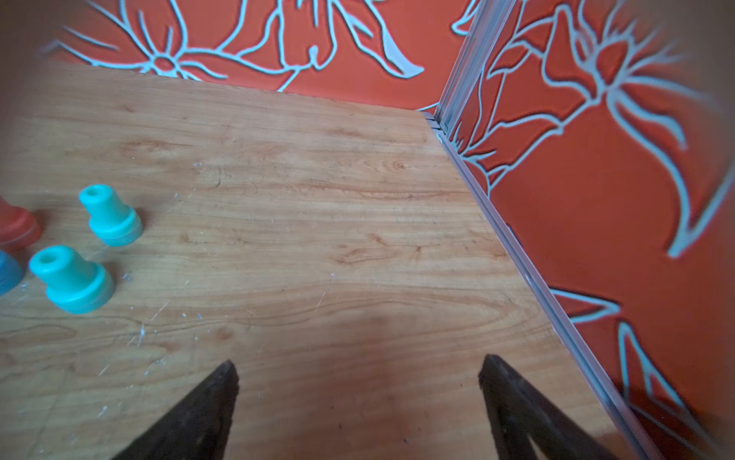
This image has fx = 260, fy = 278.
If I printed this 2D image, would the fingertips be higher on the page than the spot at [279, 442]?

Yes.

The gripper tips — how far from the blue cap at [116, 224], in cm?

I estimate 19.8 cm.

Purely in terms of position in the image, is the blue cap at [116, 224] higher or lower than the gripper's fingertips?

The blue cap at [116, 224] is higher in the image.

